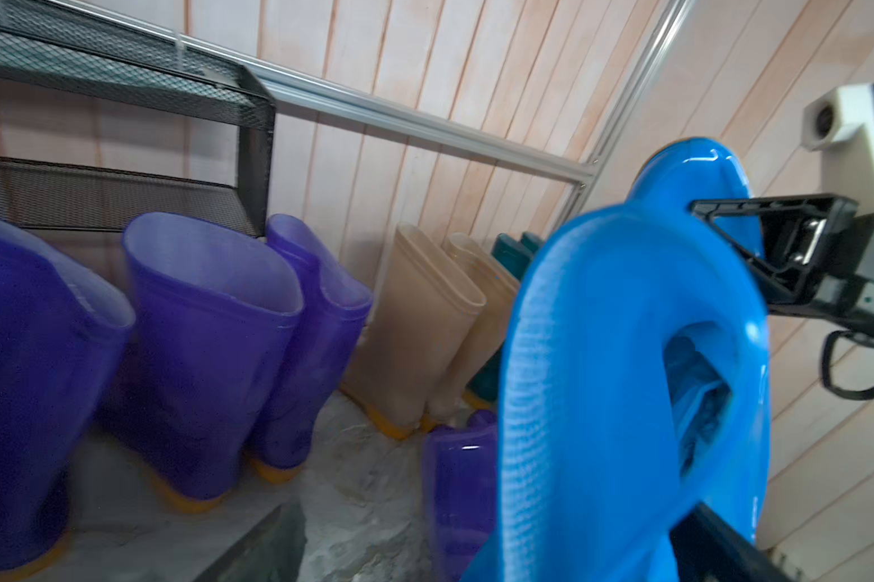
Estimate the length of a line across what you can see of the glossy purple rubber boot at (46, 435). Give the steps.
Real size ~ 26.1 cm
Edges: (46, 244), (46, 564)
Size in the image = 564 - 244 = 320 px
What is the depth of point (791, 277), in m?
0.222
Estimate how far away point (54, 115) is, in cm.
35.7
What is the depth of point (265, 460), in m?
0.434
